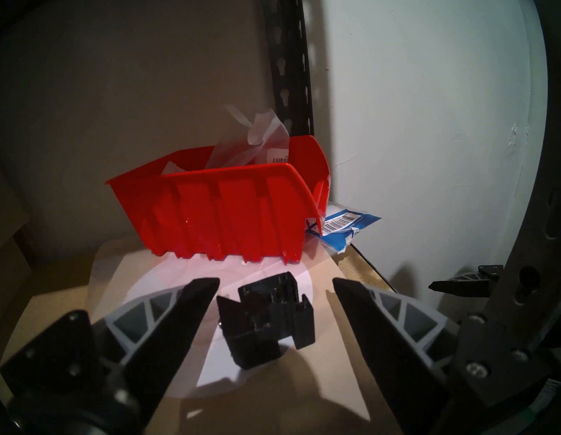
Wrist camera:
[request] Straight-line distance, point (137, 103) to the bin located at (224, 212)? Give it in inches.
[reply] 8.8 inches
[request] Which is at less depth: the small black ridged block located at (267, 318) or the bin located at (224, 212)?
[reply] the small black ridged block
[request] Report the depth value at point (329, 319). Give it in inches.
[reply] 5.0 inches
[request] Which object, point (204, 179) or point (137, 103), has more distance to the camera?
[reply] point (137, 103)
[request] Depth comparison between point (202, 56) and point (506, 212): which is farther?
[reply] point (506, 212)
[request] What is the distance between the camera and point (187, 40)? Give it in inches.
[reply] 9.7 inches
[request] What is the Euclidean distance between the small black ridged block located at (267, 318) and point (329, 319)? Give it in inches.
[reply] 1.8 inches
